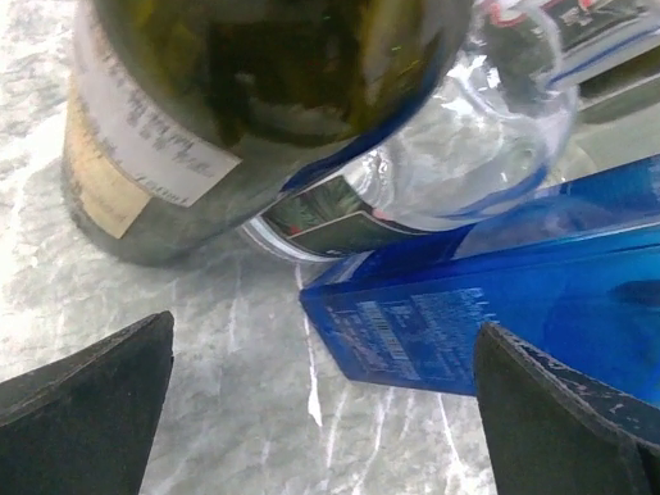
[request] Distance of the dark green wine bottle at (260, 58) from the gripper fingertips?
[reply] 8.0 centimetres
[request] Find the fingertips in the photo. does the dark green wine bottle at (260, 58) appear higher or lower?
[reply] higher
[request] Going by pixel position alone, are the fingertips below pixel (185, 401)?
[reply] no
